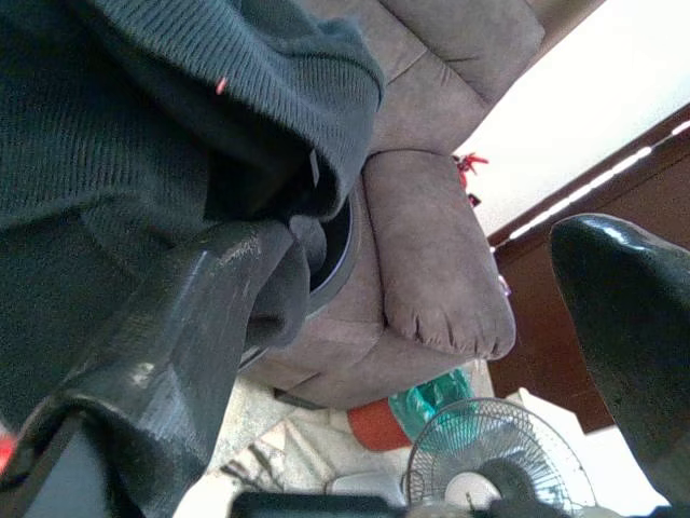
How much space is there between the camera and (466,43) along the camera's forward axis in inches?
38.35

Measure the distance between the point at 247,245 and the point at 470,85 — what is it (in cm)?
108.6

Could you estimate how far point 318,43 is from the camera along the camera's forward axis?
0.101 meters

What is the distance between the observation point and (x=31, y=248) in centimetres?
10.0

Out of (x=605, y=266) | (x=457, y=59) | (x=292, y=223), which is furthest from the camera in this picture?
(x=457, y=59)

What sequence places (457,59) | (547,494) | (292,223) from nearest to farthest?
(292,223)
(547,494)
(457,59)

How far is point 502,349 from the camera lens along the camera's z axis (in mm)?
876

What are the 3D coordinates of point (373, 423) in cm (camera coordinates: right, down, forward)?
(6.9, 40.7, 107.7)

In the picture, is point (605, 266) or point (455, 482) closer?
point (605, 266)

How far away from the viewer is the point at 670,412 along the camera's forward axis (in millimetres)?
70

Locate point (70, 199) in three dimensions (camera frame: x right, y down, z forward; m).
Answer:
(-0.059, -0.013, 0.094)

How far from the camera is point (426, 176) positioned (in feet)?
3.340

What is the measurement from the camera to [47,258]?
0.318 ft

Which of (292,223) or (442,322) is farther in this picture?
(442,322)

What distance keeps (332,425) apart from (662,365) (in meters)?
1.112

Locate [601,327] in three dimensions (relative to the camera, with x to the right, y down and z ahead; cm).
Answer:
(5.2, 1.4, 8.8)

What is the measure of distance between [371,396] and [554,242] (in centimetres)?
97.5

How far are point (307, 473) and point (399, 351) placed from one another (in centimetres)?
36.4

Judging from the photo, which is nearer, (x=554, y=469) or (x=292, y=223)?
(x=292, y=223)

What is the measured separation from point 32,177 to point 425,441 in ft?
3.161

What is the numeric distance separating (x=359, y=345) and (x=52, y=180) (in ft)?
2.593

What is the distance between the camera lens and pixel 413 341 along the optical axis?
2.830 feet

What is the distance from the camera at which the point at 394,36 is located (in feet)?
3.044
